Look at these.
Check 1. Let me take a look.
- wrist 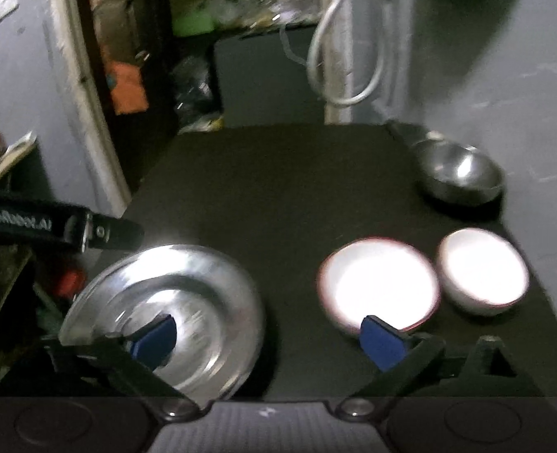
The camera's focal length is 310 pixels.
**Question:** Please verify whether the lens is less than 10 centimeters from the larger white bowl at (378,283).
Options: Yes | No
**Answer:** No

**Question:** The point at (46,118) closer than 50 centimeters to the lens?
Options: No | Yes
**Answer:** No

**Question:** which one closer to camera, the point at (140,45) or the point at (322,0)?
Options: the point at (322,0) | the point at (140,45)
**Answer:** the point at (322,0)

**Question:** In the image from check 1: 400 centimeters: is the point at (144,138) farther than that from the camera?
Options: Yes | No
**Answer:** No

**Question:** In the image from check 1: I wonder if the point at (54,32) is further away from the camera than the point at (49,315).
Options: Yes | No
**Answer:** No

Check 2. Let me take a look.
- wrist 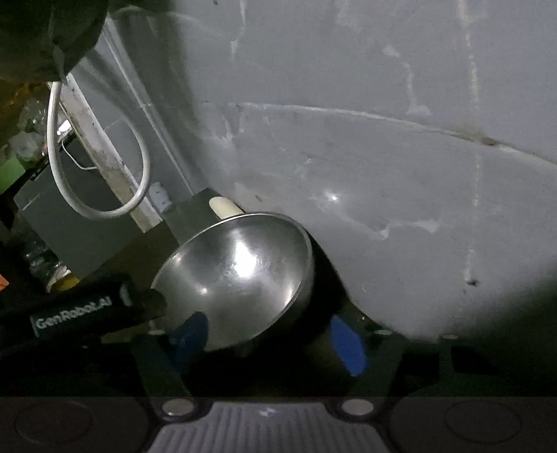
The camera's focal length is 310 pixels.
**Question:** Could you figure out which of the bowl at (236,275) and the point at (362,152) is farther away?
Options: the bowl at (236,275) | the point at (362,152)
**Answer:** the bowl at (236,275)

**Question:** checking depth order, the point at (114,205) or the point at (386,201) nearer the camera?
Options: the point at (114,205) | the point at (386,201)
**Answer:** the point at (386,201)

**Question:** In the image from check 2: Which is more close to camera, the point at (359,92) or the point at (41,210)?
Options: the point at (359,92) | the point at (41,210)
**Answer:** the point at (359,92)

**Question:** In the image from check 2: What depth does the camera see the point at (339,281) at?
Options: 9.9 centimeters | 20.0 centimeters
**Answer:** 20.0 centimeters

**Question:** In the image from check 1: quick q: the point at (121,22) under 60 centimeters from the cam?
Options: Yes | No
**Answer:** No

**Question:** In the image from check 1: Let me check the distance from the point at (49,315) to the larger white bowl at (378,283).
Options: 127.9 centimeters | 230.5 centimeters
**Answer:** 127.9 centimeters

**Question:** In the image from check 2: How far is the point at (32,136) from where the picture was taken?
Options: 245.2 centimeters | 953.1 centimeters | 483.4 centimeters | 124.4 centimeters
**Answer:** 124.4 centimeters

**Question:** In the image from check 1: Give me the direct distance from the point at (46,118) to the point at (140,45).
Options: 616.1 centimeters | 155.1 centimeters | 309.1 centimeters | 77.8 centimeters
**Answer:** 77.8 centimeters

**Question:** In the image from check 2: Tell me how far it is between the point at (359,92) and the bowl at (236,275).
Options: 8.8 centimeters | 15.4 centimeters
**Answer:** 15.4 centimeters

